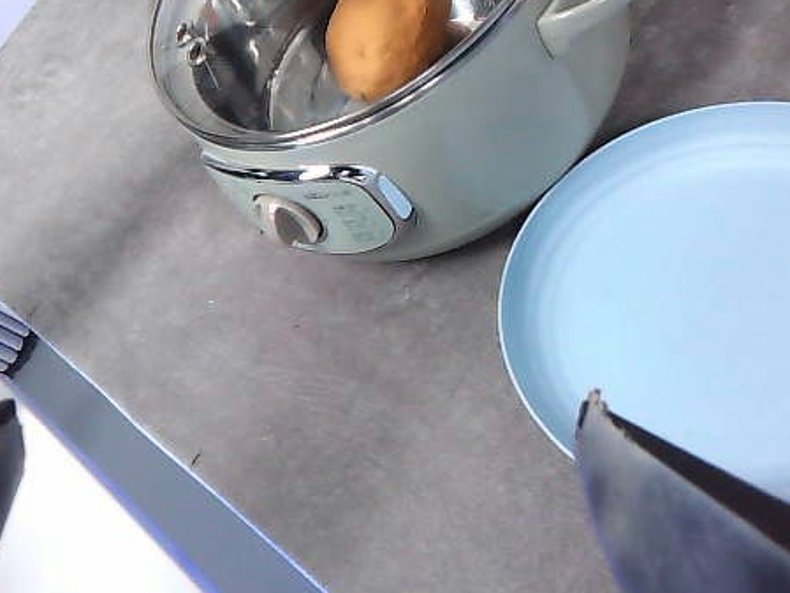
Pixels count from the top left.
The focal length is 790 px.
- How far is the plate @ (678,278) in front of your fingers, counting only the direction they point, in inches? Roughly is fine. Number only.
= 9
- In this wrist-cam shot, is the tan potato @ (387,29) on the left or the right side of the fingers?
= right
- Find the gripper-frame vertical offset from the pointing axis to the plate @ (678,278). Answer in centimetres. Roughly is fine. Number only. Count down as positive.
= 7
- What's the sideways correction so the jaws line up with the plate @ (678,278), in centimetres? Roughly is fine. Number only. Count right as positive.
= 18
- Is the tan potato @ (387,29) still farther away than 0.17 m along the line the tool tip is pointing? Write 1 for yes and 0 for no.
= 1
